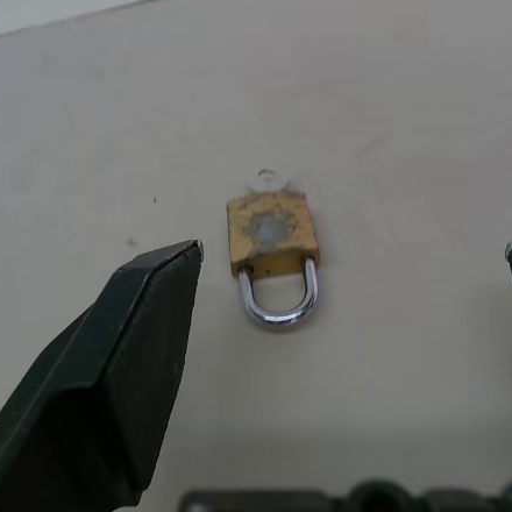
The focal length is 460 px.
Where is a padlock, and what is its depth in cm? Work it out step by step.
Location: (274, 243)
Endpoints: (231, 253), (318, 248)
Span in the image = √((318 − 231)² + (253 − 248)²) = 87 px
Physical span ≈ 2.2 cm
Distance = focal length × physical span ÷ span in the image = 460 × 2.2 ÷ 87 = 11.6 cm
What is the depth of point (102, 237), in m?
0.13
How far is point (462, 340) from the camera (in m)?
0.10
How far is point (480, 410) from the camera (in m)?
0.09
